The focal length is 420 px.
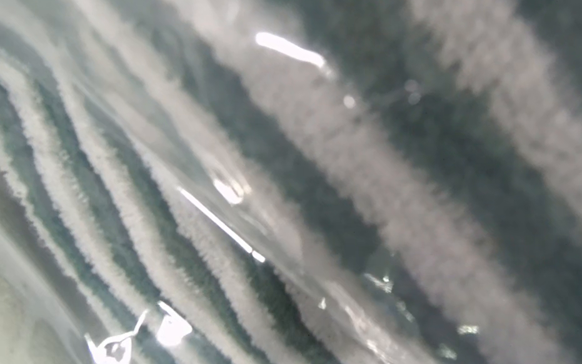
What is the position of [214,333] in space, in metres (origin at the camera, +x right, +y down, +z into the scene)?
(-0.020, 0.037, 0.116)

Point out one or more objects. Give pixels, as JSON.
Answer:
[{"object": "folded dark-striped towel", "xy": [403, 120]}]

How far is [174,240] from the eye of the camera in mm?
109

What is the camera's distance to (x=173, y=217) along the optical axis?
106 mm

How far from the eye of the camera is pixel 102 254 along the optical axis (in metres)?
0.119

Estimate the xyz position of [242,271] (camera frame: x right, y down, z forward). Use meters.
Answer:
(-0.011, 0.020, 0.106)

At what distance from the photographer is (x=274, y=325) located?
0.108 metres

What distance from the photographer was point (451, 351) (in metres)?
0.082

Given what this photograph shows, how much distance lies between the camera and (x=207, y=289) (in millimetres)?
111

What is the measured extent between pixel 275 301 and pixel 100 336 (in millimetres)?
63

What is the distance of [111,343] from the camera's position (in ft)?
0.444

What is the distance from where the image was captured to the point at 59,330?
14.5 centimetres
